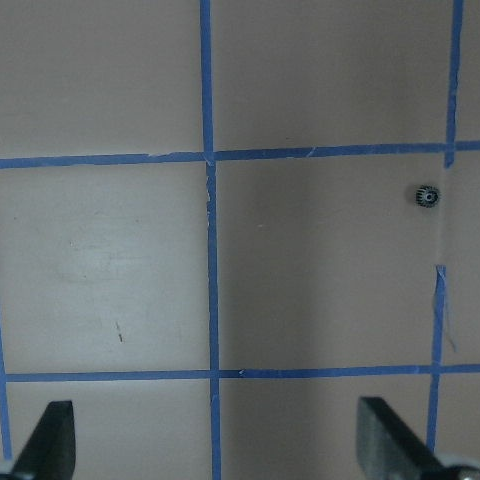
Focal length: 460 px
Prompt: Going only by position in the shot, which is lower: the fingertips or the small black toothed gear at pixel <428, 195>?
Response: The fingertips

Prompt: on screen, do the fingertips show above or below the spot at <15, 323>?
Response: Below

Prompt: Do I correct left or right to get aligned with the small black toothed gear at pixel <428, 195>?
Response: Right

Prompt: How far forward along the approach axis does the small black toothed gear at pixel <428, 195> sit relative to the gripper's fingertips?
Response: Approx. 12.8 in

